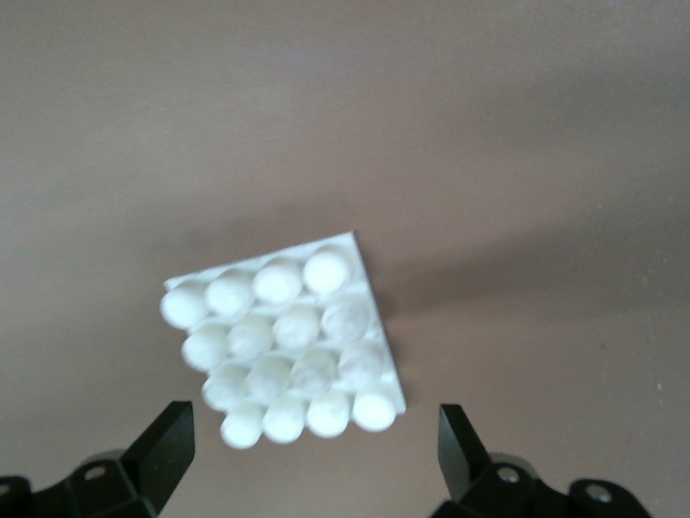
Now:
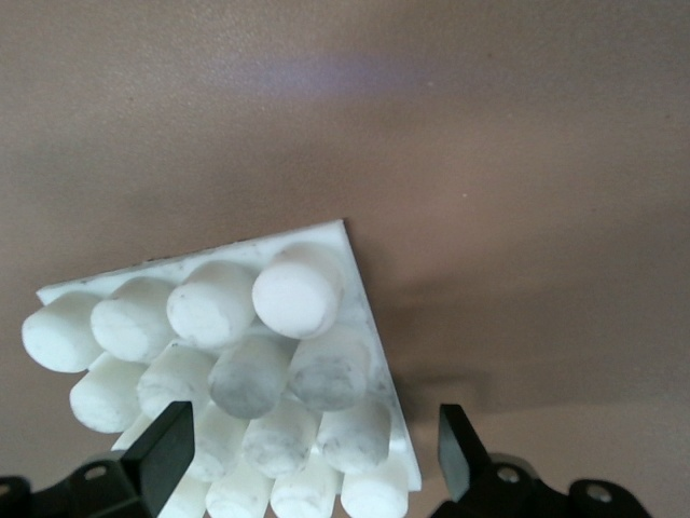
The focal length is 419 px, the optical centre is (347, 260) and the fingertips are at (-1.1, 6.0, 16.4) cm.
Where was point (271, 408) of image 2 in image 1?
[310, 345]
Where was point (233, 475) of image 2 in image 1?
[284, 396]
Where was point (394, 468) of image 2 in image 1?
[386, 389]
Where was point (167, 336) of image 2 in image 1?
[252, 300]
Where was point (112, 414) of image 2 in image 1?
[210, 356]
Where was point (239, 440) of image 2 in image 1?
[290, 369]
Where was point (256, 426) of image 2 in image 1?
[300, 358]
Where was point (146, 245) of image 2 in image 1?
[236, 250]
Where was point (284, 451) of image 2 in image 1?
[317, 374]
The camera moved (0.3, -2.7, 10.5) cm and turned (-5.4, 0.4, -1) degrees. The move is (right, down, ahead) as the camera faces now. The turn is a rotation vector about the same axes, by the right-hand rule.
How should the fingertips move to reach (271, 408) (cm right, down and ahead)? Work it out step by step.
Match in image 1: (310, 345)
Lens distortion: small
Corrected for the turn = (310, 345) rotated by (5.4, -0.4, 1) degrees = (306, 304)
Disparity in y = 304 − 408 = -104 px
Pixels from centre = 304 − 260 = 44 px
Depth = (focal length × move down − pixels from centre × move ahead) ÷ disparity = (419 × (-2.7) − 44 × 10.5) ÷ (-104) = (-1131.3 − 462) ÷ (-104) = -1593.3 ÷ (-104) = 15.3 cm
Right of the camera = (x − centre x) × depth ÷ focal length = (271 − 347) × 15.3 ÷ 419 = -2.8 cm
Down from the camera = (y − centre y) × depth ÷ focal length = (408 − 260) × 15.3 ÷ 419 = 5.4 cm
Offset = (right, down, depth) − fingertips = (-2.8, 5.4, 15.3) − (-1.1, 6.0, 16.4) = (-1.7, -0.6, -1.1) cm
Would the fingertips close on that exact spot? yes
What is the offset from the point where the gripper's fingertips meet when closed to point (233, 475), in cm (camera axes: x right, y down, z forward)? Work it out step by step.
Match in image 1: (284, 396)
Lens distortion: small
Corrected for the turn = (284, 396) rotated by (5.4, -0.4, 1) degrees = (281, 353)
Disparity in y = 353 − 475 = -122 px
Pixels from centre = 353 − 260 = 93 px
Depth = (focal length × move down − pixels from centre × move ahead) ÷ disparity = (419 × (-2.7) − 93 × 10.5) ÷ (-122) = (-1131.3 − 976.5) ÷ (-122) = -2107.8 ÷ (-122) = 17.3 cm
Right of the camera ≈ -4.8 cm
Down from the camera ≈ 9.0 cm
Offset = (right, down, depth) − fingertips = (-4.8, 9.0, 17.3) − (-1.1, 6.0, 16.4) = (-3.7, 3.0, 0.9) cm
Would the fingertips close on that exact spot? no
